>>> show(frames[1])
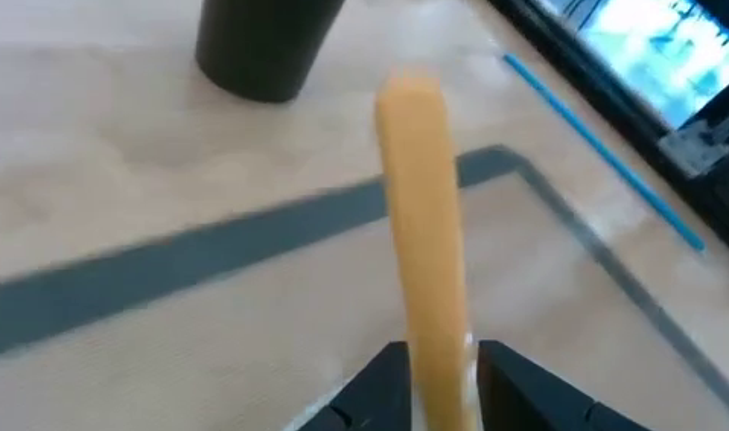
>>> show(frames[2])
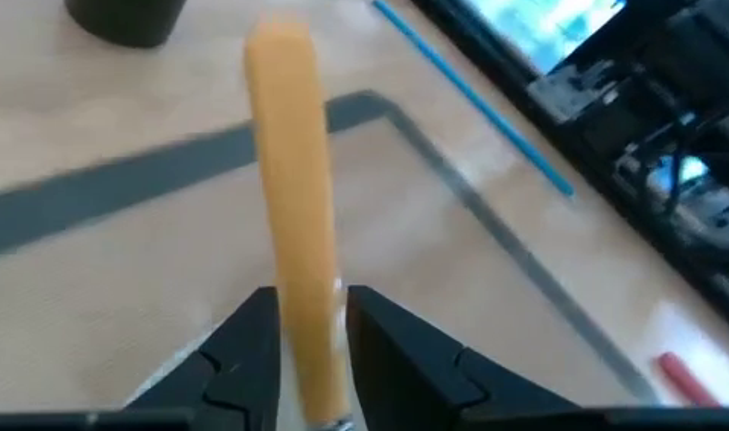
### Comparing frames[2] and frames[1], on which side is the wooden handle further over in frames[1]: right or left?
right

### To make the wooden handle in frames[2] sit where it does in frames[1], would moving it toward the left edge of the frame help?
no

